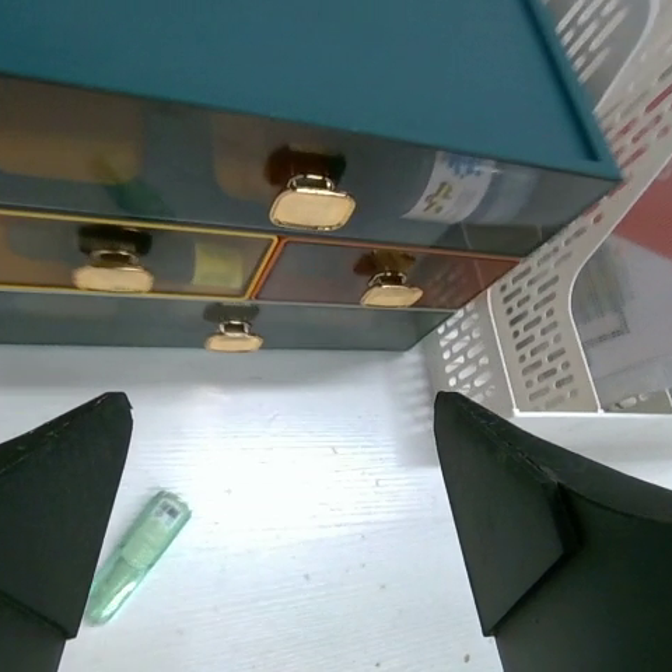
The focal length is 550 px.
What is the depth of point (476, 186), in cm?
27.3
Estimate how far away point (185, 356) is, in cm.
41.2
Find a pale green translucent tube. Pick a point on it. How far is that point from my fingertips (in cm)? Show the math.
Where the fingertips would meet: at (278, 403), depth: about 14.9 cm
Pale green translucent tube: at (137, 556), depth: about 33.3 cm
Ahead = object depth - fingertip depth = 33.3 - 14.9 = 18.4 cm
Right of the fingertips: about -9.3 cm
Down from the fingertips: about 11.4 cm
Distance = sqrt(ahead^2 + right^2 + down^2) = sqrt(18.4^2 + (-9.3)^2 + 11.4^2) = 23.6 cm
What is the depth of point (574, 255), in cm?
43.9
